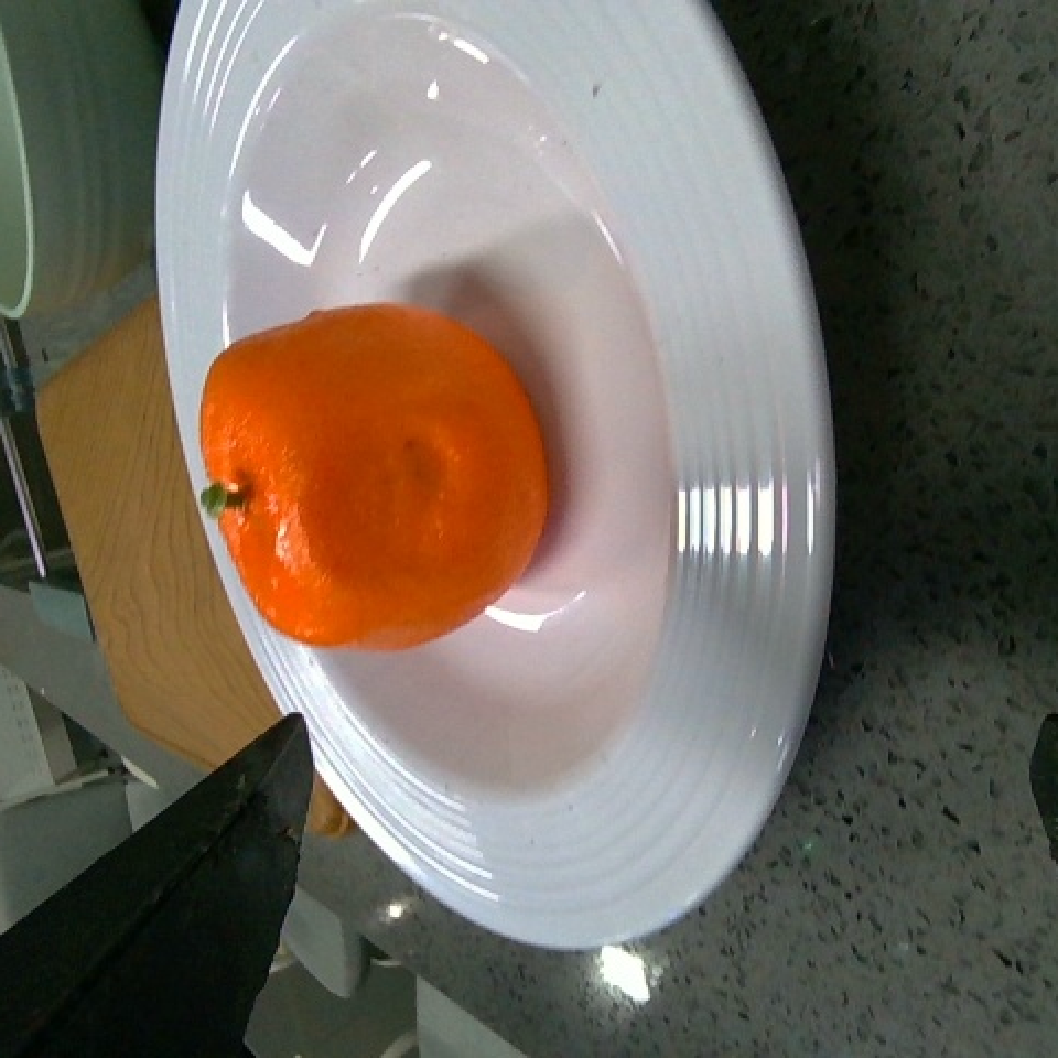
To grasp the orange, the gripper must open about seven centimetres.
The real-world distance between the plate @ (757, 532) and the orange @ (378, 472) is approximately seven centimetres.
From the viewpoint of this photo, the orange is sixteen centimetres away.
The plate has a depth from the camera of twelve centimetres.
